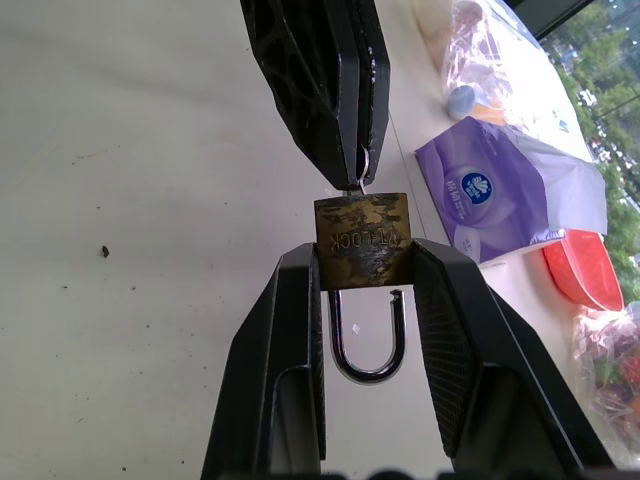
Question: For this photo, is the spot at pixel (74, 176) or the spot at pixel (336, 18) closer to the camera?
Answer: the spot at pixel (336, 18)

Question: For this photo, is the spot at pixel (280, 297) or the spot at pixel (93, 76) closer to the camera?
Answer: the spot at pixel (280, 297)

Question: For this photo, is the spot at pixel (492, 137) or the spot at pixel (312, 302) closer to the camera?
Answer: the spot at pixel (312, 302)

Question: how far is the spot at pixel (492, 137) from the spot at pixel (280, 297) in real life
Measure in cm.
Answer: approx. 29.9 cm

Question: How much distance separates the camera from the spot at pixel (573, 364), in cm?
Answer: approx. 36.7 cm

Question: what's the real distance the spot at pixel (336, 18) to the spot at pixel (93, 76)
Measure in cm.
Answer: approx. 16.4 cm

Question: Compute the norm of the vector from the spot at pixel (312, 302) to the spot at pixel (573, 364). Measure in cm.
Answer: approx. 39.5 cm

